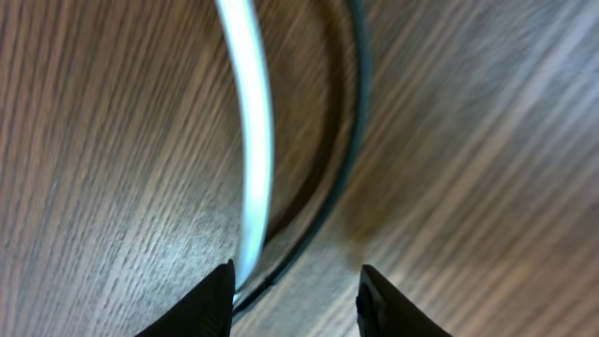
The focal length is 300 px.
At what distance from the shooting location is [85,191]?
10.5cm

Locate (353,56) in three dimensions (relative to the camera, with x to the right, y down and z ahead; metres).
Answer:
(0.016, -0.031, 0.084)

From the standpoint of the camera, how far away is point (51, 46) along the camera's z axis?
92mm

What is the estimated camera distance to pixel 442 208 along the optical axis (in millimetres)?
95

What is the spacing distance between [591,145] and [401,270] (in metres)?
0.065

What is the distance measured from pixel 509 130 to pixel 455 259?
4.4 centimetres

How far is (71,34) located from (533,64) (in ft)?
0.434

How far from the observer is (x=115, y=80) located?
0.093m

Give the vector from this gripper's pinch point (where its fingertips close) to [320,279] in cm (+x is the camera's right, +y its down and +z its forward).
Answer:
(0.9, 0.4, 1.2)

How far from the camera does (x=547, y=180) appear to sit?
89 mm

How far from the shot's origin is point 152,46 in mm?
89

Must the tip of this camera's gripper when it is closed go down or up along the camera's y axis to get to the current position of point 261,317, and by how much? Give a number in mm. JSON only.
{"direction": "down", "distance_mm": 21}

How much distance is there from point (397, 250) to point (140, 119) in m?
0.093

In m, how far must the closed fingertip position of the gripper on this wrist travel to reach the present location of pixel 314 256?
0.012

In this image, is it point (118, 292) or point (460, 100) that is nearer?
point (460, 100)

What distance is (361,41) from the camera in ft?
0.273

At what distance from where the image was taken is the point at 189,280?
11.2cm

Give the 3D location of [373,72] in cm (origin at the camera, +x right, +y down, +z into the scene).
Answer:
(2.2, -2.7, 8.5)

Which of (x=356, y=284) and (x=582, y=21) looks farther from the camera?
(x=356, y=284)

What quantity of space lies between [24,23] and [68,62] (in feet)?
0.053

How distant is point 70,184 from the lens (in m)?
0.105

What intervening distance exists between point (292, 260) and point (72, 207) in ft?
0.265

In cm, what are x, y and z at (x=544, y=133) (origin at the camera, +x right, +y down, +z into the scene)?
(7.1, -1.0, 8.6)

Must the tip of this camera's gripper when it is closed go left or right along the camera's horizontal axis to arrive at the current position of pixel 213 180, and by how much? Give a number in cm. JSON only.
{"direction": "left", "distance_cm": 2.7}
